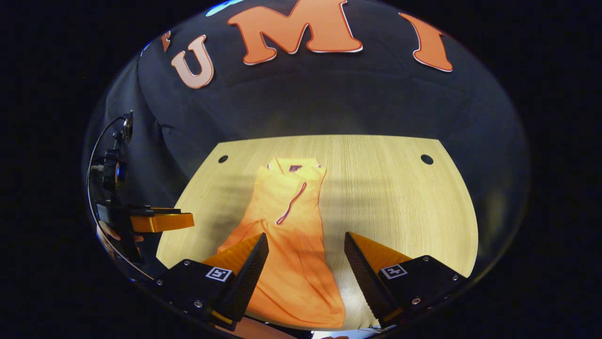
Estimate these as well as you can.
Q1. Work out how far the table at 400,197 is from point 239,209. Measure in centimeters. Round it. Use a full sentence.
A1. The direct distance between the table at 400,197 and point 239,209 works out to 47 cm.

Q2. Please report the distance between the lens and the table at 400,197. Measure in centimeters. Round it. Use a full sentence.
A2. The z-distance from the camera to the table at 400,197 is 35 cm.

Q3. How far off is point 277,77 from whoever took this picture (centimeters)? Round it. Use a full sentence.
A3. The estimated depth of point 277,77 from the camera is 40 cm.

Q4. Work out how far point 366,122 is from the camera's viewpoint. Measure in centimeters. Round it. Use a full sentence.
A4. Point 366,122 lies at roughly 50 cm from the camera.

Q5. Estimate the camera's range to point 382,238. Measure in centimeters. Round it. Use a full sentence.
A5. Seen from the camera, point 382,238 lies at a depth of 28 cm.

